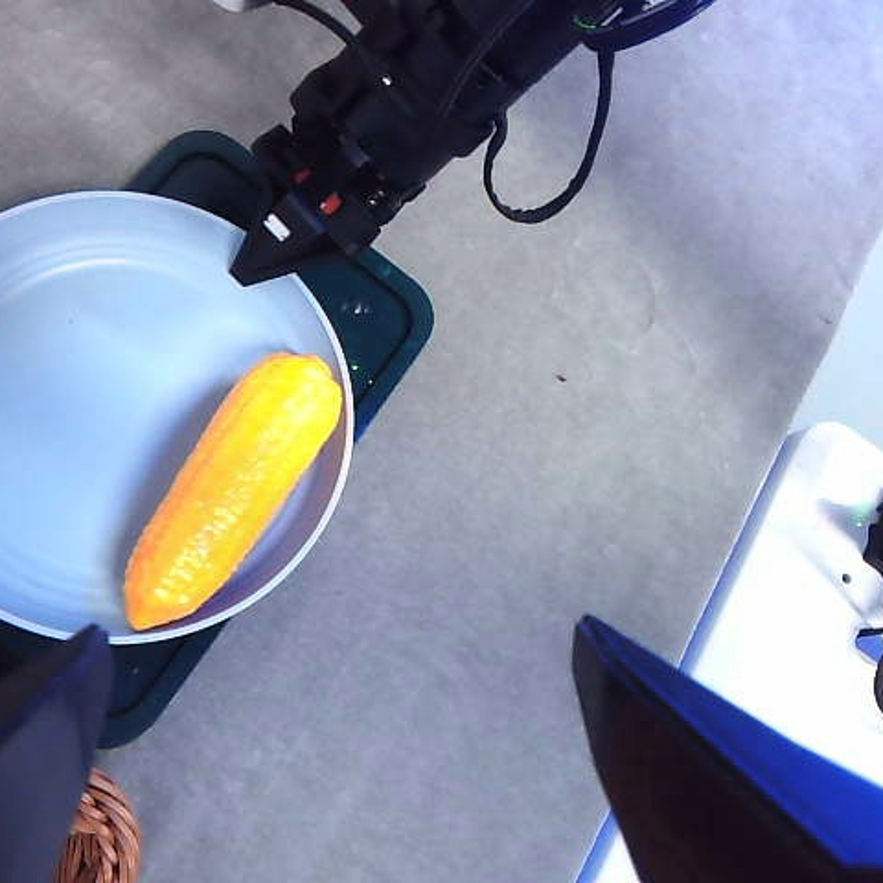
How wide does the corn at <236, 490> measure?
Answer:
4.5 centimeters
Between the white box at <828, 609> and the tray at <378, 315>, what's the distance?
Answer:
29.0 centimeters
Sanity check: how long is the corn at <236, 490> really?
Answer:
13.8 centimeters
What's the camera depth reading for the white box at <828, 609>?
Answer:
45.3 centimeters
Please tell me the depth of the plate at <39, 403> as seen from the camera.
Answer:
37.9 centimeters
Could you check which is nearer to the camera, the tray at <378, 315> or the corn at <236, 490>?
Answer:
the corn
